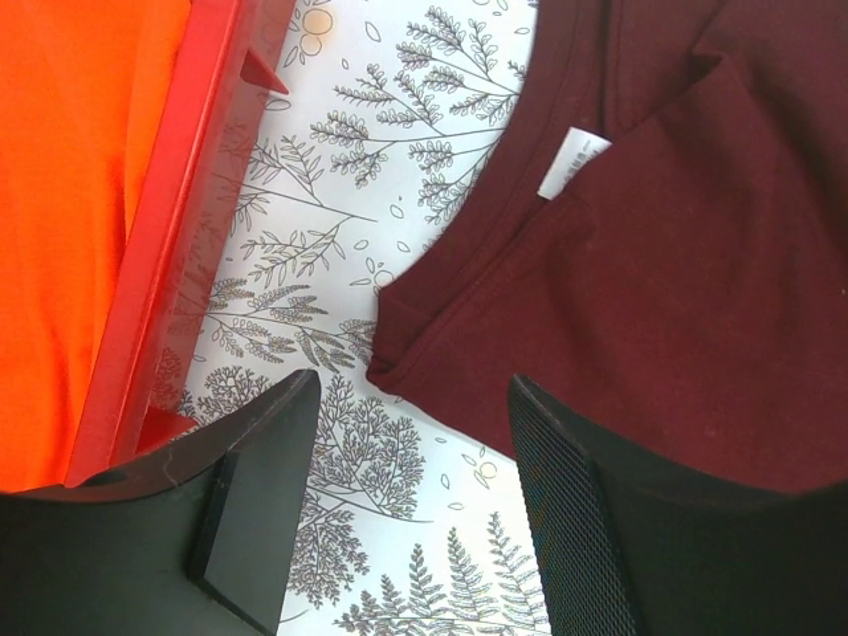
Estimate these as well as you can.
Query: Which side of the maroon cloth at pixel (669, 297) do I nudge, right or left, so it ends up closer to the middle of the image?
Result: right
Query: Which half of the frame is the worse place to drop a tool that must not touch the part of the maroon cloth at pixel (669, 297), left or right?
Result: right
